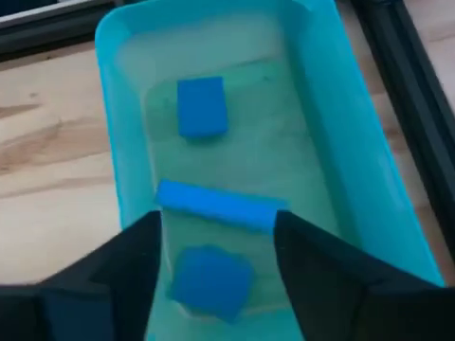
Q1. how far do I still have to push forward to be even with the blue block at (201, 100)
Tell me briefly.
A1. 0.124 meters more.

Q2. For the blue block at (201, 100), what's the left/right correction for the gripper? Tell me briefly.
A2. 0.001 meters left, more or less.

Q3. Quick one: in the hand's frame, is the blue block at (201, 100) up or down from the tool line, and how far? Tell me briefly.
A3. Looks like 0.027 meters up.

